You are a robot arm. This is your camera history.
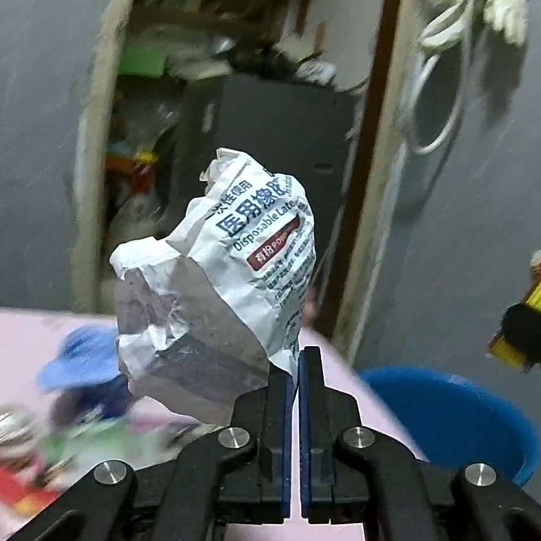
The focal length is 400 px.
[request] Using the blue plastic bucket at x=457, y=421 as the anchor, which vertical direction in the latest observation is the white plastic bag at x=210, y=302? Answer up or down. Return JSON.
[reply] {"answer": "up"}
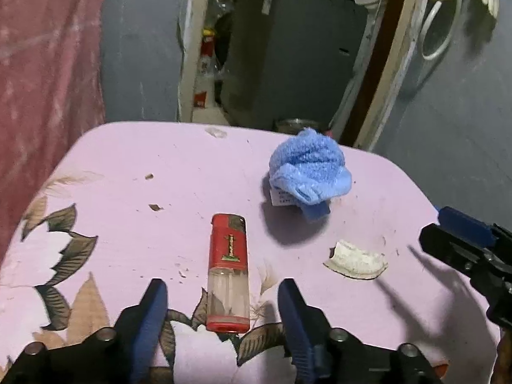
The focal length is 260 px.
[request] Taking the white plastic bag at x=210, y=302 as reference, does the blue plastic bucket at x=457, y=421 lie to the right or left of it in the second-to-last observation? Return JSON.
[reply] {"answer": "right"}
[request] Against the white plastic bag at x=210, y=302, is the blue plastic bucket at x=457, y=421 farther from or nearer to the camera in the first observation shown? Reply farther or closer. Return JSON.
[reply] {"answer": "farther"}
